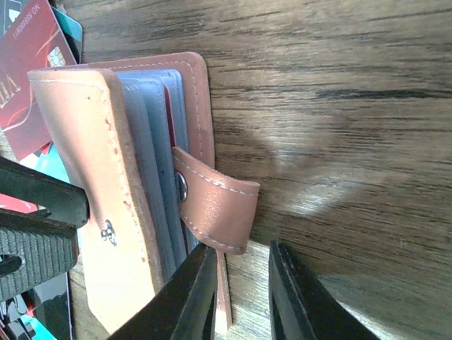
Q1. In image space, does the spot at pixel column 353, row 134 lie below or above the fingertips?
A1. above

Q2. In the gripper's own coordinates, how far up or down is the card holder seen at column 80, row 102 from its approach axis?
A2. up by 4.8 centimeters

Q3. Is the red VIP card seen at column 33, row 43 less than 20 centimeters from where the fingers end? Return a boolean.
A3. true

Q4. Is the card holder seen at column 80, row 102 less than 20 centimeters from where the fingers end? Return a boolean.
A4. true

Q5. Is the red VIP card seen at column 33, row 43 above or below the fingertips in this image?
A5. above

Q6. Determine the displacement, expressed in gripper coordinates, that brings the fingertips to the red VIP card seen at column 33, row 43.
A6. left by 9.4 centimeters; up by 5.7 centimeters; forward by 7.0 centimeters

